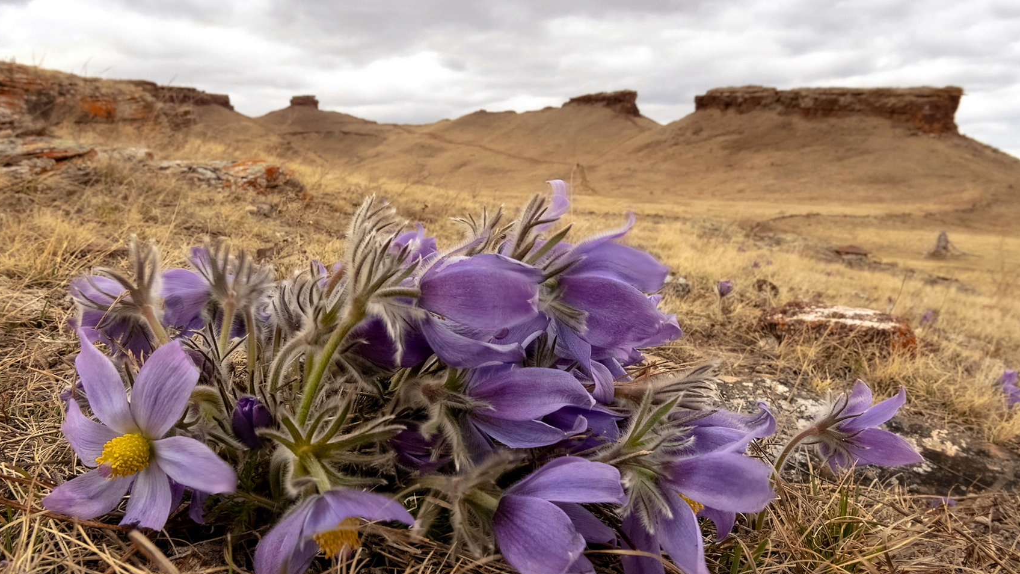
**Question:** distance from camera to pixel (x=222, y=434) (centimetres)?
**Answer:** 22.0 centimetres.

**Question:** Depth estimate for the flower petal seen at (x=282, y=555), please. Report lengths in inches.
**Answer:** 7.8 inches.

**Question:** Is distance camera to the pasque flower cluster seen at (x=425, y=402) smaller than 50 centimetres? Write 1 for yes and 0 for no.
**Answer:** 1

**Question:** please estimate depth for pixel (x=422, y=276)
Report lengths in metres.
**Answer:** 0.211 metres.

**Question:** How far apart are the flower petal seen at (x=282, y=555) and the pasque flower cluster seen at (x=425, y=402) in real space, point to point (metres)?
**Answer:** 0.060 metres.

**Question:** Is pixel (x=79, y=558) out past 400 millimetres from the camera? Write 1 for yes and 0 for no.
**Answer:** 0

